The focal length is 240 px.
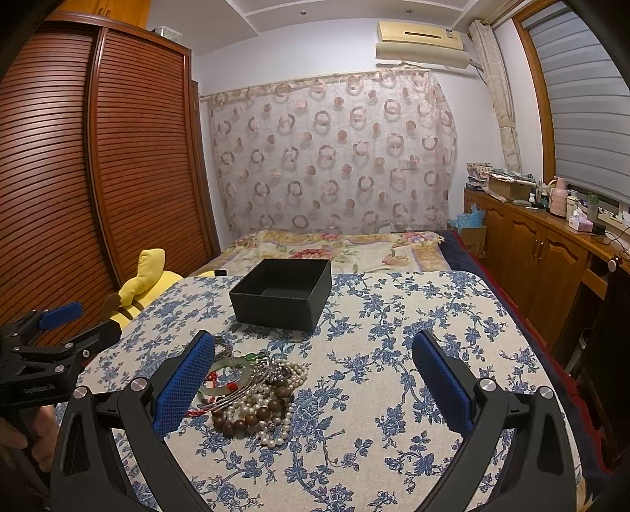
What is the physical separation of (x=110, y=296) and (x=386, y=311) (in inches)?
28.22

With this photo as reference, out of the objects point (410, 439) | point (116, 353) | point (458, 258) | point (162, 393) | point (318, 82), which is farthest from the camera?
point (318, 82)

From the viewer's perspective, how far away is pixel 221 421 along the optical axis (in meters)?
0.20

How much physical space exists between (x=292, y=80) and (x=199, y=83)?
3.452ft

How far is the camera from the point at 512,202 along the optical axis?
1.21m

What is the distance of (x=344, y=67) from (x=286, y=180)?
48.73 inches

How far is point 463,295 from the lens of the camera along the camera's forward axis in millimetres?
359

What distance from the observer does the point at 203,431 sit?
0.19m

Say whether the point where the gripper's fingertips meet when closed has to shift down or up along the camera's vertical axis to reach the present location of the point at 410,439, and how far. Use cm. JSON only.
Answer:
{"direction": "down", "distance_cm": 12.4}

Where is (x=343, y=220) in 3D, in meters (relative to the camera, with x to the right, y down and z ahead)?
(0.277, -0.419, 2.223)

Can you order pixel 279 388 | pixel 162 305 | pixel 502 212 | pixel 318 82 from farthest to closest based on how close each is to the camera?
pixel 318 82
pixel 502 212
pixel 162 305
pixel 279 388

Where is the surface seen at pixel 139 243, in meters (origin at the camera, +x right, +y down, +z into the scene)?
(-0.774, -0.101, 0.876)

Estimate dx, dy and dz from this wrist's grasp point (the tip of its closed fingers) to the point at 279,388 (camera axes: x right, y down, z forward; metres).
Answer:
(-0.036, 0.087, 0.092)

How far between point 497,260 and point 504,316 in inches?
60.79

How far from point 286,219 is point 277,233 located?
2.335ft

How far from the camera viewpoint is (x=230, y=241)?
97.72 inches

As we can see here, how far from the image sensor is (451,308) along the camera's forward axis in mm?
335

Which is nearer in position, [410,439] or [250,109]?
[410,439]

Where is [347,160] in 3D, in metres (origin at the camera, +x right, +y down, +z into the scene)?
(0.298, -0.927, 1.994)

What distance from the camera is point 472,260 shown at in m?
1.04

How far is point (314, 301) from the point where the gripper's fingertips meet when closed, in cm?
20.5

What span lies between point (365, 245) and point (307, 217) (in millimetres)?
1009

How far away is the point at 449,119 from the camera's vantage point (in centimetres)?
163.7

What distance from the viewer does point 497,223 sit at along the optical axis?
4.528 ft

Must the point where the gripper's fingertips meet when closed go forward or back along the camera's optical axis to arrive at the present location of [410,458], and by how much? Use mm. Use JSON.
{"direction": "forward", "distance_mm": 22}

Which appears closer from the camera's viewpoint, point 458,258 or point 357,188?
point 458,258

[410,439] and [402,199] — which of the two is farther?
[402,199]
